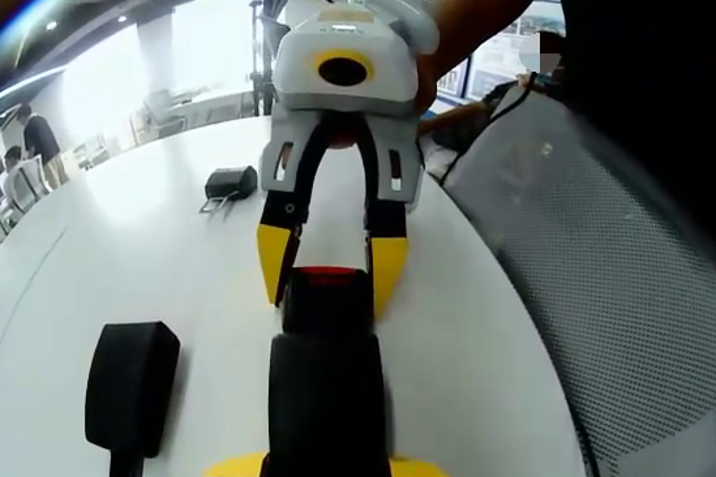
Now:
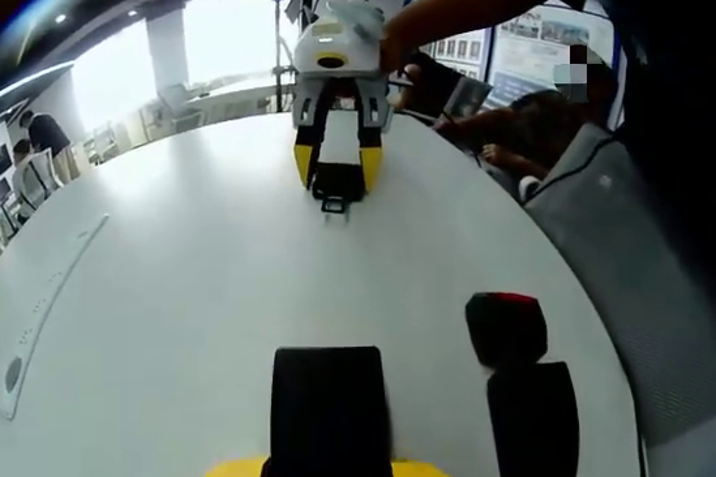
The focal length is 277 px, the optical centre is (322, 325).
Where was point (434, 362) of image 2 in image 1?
[256, 324]
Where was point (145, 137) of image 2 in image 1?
[134, 142]
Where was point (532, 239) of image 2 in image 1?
[446, 208]
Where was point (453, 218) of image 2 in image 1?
[345, 193]
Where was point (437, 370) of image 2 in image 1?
[256, 332]
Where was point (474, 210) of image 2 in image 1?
hidden
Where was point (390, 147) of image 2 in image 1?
hidden
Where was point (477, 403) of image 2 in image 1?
hidden
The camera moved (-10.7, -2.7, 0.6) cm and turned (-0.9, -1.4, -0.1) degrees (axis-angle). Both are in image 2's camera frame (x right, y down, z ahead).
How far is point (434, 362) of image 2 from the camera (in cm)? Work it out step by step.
Same point in image 1: (256, 324)
Lens distortion: too large to triangulate
Depth ≈ 16.2 cm
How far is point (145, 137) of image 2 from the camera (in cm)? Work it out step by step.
Same point in image 1: (134, 142)
Lens distortion: too large to triangulate
Depth ≈ 226.2 cm
